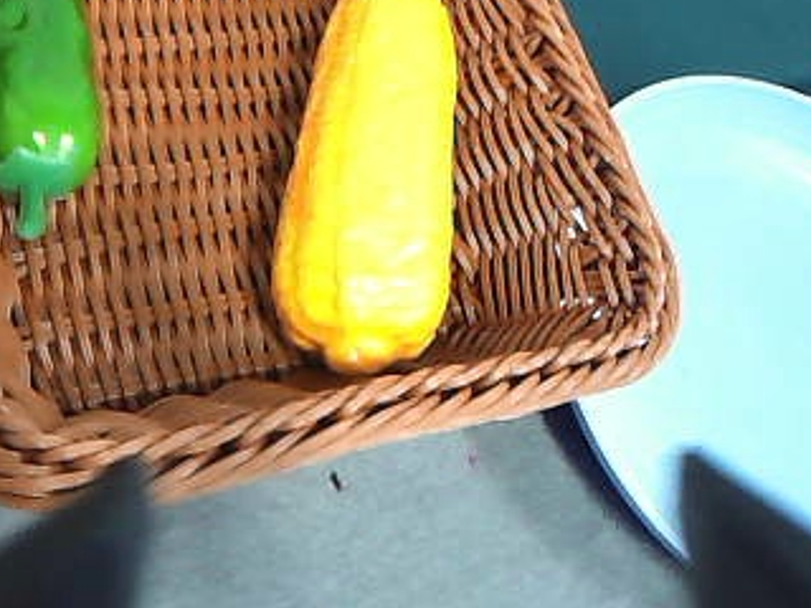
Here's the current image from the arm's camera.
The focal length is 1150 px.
Input: Would moving the gripper 140 millimeters in its pointing direction leave it still before the green pepper @ x=34, y=97?
(A) No (B) Yes
Output: B
Input: Can you tell me the distance from the gripper's fingers to the brown wicker basket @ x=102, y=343?
(A) 201 millimeters (B) 424 millimeters (C) 1890 millimeters (D) 895 millimeters
Output: A
Input: Which way must you shift to be aligned with the green pepper @ x=34, y=97: left or right?
(A) left (B) right
Output: A
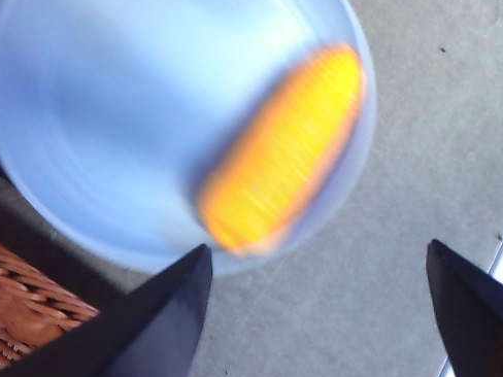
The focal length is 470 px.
Input: Would moving the gripper 400 millimeters in its pointing direction leave it still before the orange-yellow corn?
(A) Yes (B) No
Output: B
Input: Which way must you shift to be aligned with the orange-yellow corn: left or right?
(A) right (B) left
Output: B
